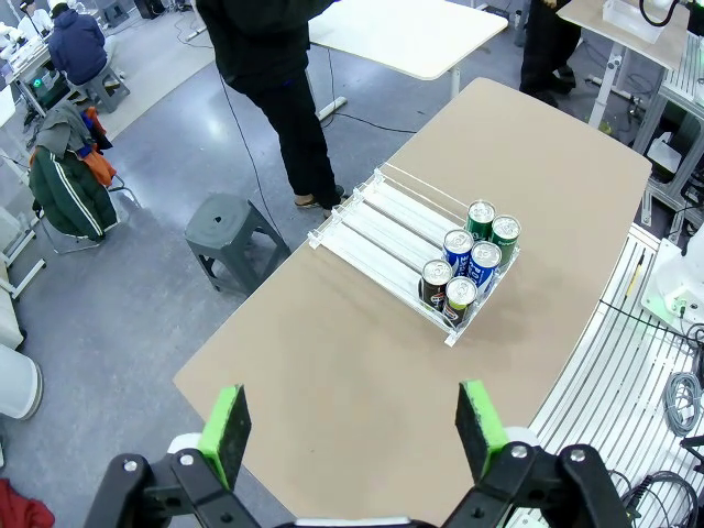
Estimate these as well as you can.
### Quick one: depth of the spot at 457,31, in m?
That's 1.262 metres.

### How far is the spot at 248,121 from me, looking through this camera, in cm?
About 251.2 centimetres from the camera.

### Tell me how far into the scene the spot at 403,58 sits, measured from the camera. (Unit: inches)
Somewhere near 47.0 inches.

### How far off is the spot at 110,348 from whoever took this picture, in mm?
That's 1796 millimetres.

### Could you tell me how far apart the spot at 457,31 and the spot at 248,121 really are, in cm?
About 167.3 centimetres.

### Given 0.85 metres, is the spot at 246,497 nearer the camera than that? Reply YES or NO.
NO

